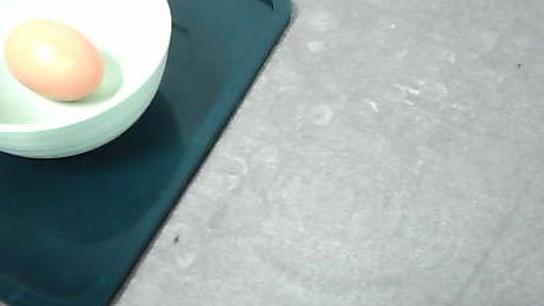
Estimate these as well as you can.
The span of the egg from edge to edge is 5.5 centimetres.
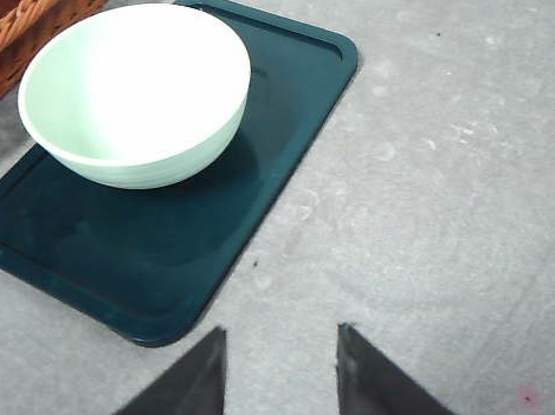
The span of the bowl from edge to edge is 12.9 centimetres.
